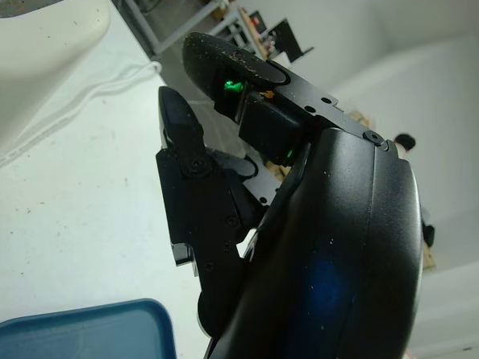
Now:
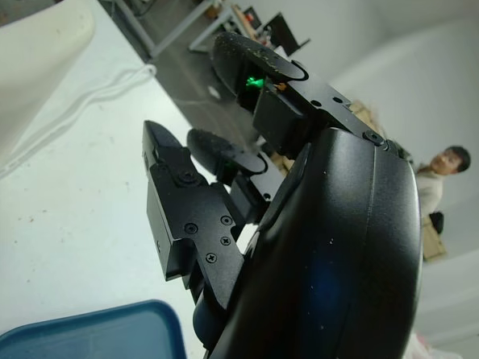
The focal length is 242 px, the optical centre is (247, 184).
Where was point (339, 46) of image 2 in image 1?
[342, 56]
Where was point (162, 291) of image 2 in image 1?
[155, 291]
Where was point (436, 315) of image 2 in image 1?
[423, 327]
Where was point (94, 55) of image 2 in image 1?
[101, 48]
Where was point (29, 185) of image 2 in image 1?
[28, 175]
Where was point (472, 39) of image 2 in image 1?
[473, 58]
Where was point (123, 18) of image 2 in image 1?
[129, 14]
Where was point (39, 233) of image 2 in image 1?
[35, 224]
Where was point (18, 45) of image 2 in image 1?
[35, 34]
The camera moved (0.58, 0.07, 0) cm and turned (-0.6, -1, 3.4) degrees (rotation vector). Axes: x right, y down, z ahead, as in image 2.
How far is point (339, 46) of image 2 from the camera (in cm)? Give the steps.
Match in image 1: (342, 56)
Lens distortion: small
Without the rotation = (342, 56) rotated by (0.6, 1, -3.4) degrees = (340, 46)
Shift in x = 340 - 339 = 1 px, too small to triangulate
Depth ~ 278.3 cm
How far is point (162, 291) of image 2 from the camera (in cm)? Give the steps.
Match in image 1: (155, 291)
Lens distortion: small
Without the rotation = (155, 291) rotated by (0.6, 1, -3.4) degrees = (167, 292)
Shift in x = 167 - 162 = 5 px, too small to triangulate
Depth ~ 27.2 cm
